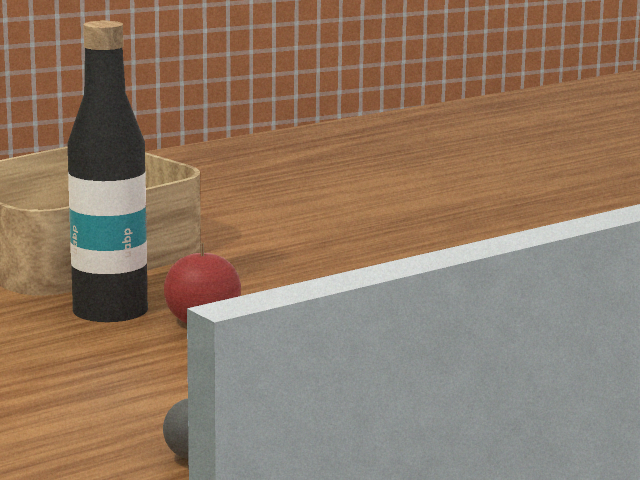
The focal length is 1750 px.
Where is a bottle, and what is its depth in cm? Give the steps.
Position in the image: (107, 188)
Opposite edges: (102, 21), (111, 321)
Apparent size = √((111 - 102)² + (321 - 21)²) = 300 px
True size ≈ 23.4 cm
Depth = focal length × true size / apparent size = 1750 × 23.4 / 300 = 136.5 cm
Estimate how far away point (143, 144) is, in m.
1.355
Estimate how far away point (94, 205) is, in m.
1.345
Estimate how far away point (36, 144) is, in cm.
396.7
